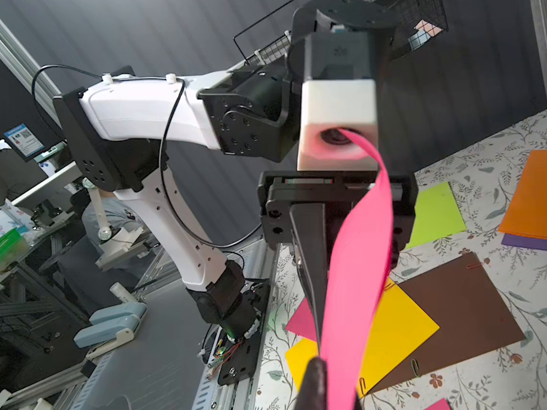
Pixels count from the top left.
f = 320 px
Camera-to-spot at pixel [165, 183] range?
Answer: It's roughly 49.1 cm from the lens.
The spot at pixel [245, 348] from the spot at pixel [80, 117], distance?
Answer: I get 42.0 cm.
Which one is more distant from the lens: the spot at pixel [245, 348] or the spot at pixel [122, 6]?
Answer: The spot at pixel [122, 6] is the farther one.
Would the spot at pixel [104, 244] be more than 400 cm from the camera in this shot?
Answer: no
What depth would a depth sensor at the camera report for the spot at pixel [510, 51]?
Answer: The camera is 60.9 cm from the spot at pixel [510, 51].
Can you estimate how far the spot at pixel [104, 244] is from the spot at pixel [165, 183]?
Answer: Estimated: 117.4 cm.
